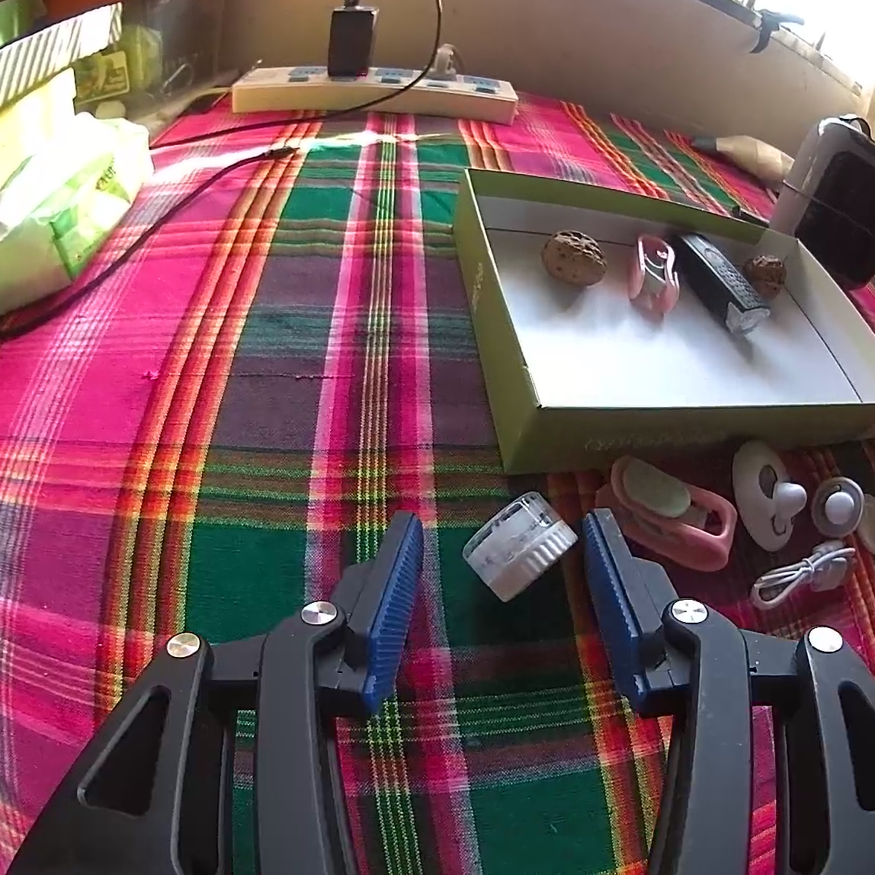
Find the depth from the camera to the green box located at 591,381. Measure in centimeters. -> 18.3 centimeters.
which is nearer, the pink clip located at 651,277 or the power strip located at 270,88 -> The pink clip.
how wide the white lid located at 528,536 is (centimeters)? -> 1.8 centimeters.
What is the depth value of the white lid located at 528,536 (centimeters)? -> 11.2 centimeters.
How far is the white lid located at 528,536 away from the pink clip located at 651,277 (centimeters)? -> 15.8 centimeters.
